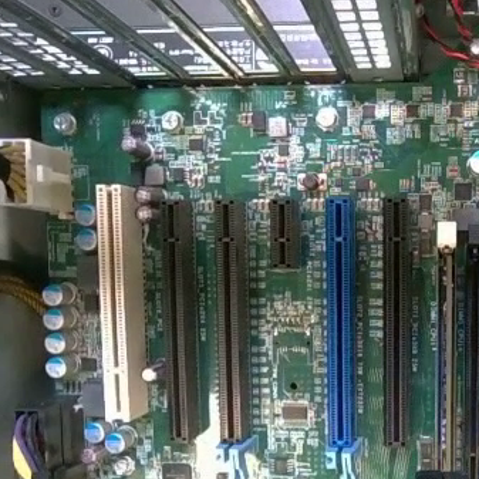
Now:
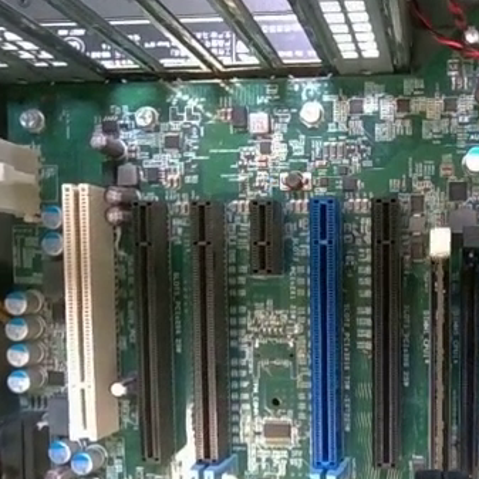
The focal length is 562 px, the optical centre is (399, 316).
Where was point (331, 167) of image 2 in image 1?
[345, 168]
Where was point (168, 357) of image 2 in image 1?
[193, 345]
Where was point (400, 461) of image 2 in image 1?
[408, 440]
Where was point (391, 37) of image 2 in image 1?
[403, 49]
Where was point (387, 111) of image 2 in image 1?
[397, 116]
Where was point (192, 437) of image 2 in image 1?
[217, 418]
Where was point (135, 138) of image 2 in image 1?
[161, 141]
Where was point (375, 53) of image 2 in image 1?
[388, 63]
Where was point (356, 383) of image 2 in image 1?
[368, 368]
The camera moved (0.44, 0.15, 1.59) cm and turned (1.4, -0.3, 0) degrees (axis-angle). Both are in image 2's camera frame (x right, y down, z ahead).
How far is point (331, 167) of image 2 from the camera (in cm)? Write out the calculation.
In image 1: (345, 168)
Lens distortion: small
Corrected for the turn = (345, 168) rotated by (-1.4, 0.3, 0) degrees = (348, 183)
Parallax in x = 348 - 331 = 17 px
Pixels from centre = 348 - 399 = -51 px
Depth = (focal length * move right - pixels from centre * move ahead) / parallax = (562 * 0.44 - (-51) * 1.59) / 17 = (247.28 - (-81.09)) / 17 = 328.37 / 17 = 19.3 cm
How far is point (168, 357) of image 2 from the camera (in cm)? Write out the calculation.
In image 1: (193, 345)
Lens distortion: small
Corrected for the turn = (193, 345) rotated by (-1.4, 0.3, 0) degrees = (196, 359)
Parallax in x = 196 - 168 = 28 px
Pixels from centre = 196 - 399 = -203 px
Depth = (focal length * move right - pixels from centre * move ahead) / parallax = (562 * 0.44 - (-203) * 1.59) / 28 = (247.28 - (-322.77)) / 28 = 570.05 / 28 = 20.4 cm
